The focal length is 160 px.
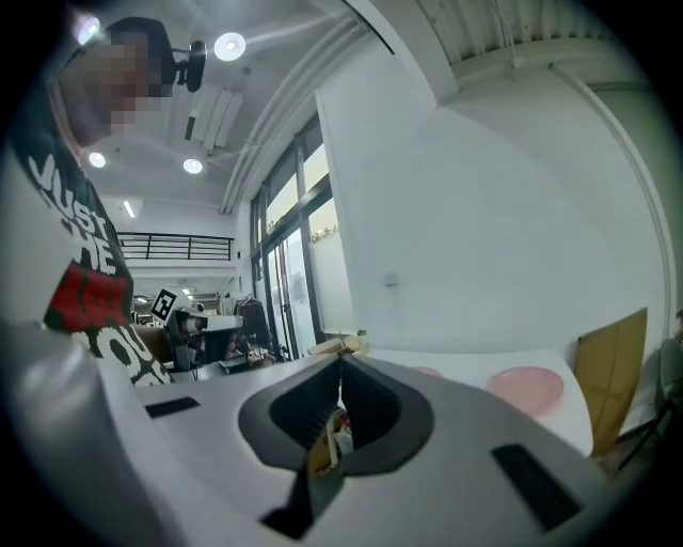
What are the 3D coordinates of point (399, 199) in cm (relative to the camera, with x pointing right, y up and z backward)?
(39.7, 51.9, -103.4)

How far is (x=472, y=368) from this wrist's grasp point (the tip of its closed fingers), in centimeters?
82.2

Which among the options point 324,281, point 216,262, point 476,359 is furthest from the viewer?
point 216,262

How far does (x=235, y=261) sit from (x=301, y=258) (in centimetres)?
347.9

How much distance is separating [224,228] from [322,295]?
472.4 cm

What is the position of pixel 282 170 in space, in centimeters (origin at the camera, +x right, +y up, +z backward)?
(-136.2, 230.6, -311.7)

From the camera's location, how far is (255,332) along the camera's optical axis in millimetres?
2910

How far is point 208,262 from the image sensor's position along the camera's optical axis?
3944 millimetres

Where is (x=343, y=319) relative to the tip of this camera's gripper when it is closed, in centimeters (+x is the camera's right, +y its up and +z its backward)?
(0.8, -50.7, -177.4)

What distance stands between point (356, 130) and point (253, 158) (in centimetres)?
337.6

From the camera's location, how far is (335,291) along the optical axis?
196.1 cm

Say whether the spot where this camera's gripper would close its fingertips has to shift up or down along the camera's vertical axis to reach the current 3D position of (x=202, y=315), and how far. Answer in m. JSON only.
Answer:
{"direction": "down", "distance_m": 0.026}

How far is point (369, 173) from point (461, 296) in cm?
113.5

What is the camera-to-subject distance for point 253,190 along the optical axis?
4036 mm

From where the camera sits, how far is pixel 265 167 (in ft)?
11.102

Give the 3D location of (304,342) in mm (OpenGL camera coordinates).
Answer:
(-602, -1086, -2370)

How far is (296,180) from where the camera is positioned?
2557 millimetres

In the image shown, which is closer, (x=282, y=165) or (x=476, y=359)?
(x=476, y=359)

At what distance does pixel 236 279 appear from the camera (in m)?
4.283

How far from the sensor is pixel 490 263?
0.677m

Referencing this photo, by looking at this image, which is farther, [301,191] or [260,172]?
[260,172]

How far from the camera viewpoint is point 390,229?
3.595ft

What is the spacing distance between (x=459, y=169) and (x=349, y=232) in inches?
36.70

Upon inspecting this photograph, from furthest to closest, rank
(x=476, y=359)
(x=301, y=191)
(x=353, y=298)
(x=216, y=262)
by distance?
(x=216, y=262)
(x=301, y=191)
(x=353, y=298)
(x=476, y=359)

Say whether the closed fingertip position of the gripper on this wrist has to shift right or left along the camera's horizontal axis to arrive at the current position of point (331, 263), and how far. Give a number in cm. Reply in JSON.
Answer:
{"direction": "left", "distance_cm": 14.1}

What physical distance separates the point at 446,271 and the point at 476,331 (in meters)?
0.384

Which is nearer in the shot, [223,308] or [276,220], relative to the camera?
[276,220]
